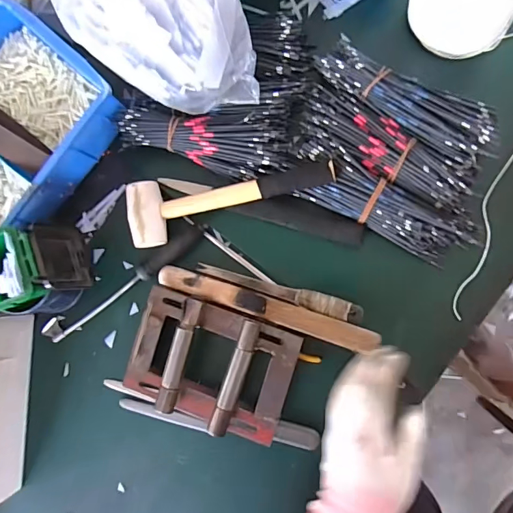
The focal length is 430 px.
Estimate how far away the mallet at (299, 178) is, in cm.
53.6
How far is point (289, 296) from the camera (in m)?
0.524
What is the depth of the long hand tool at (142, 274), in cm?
56.7
